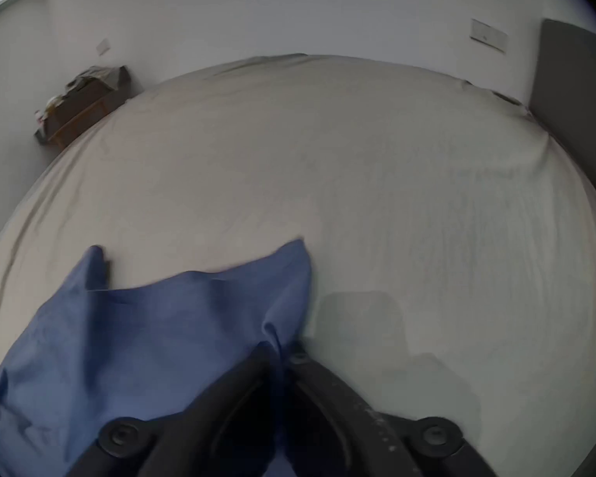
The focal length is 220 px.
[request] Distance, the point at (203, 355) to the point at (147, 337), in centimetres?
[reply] approx. 4.6 cm
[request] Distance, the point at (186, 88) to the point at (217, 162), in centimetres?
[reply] approx. 67.5 cm
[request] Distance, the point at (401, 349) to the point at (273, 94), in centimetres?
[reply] approx. 45.5 cm
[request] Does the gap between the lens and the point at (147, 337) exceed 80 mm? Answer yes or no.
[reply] yes
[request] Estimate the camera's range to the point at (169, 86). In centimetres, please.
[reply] approx. 76.4 cm
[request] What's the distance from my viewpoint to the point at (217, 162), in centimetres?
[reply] approx. 22.6 cm
